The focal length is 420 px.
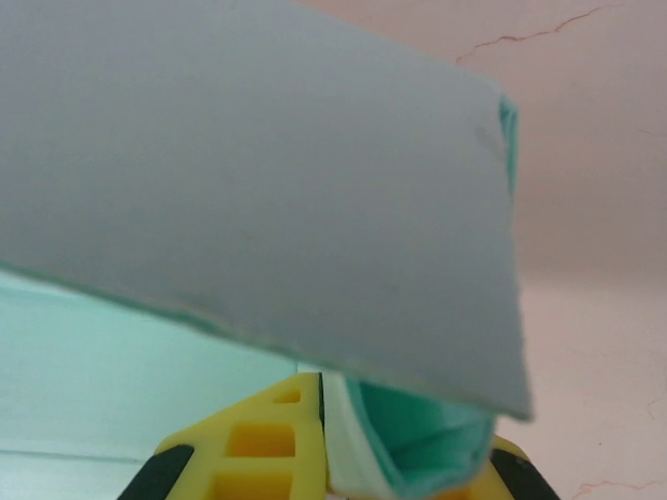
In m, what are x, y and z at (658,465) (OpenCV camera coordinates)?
(0.137, 0.091, 0.175)

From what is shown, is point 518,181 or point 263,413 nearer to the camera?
point 263,413

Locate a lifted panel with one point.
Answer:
(261,188)

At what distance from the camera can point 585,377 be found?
0.600 feet

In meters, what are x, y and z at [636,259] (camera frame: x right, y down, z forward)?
(0.137, 0.004, 0.187)

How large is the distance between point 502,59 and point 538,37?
0.021 meters

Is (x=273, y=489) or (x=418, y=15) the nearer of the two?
(x=273, y=489)

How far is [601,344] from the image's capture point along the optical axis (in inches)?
7.24

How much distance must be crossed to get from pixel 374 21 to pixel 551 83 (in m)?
0.095

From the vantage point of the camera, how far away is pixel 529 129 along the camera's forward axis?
0.200 meters

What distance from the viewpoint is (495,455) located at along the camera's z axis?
0.203 ft

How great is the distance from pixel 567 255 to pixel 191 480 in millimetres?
187

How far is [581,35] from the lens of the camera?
0.204 meters

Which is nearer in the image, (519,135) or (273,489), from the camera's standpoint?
(273,489)

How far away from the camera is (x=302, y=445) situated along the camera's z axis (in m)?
0.065

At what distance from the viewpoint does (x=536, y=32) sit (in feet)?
0.681

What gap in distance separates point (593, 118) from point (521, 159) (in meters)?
0.040

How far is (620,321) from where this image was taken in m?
0.184
